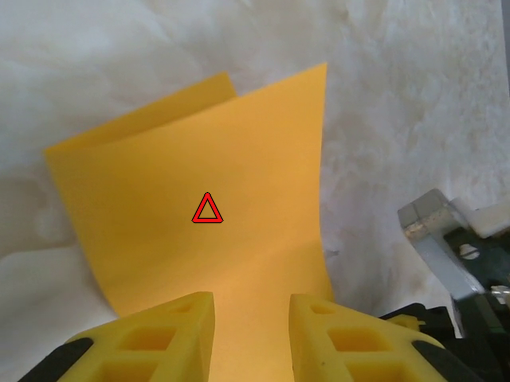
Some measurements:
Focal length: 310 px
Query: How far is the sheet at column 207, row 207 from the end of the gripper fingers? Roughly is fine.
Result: Around 6 cm, I'd say.
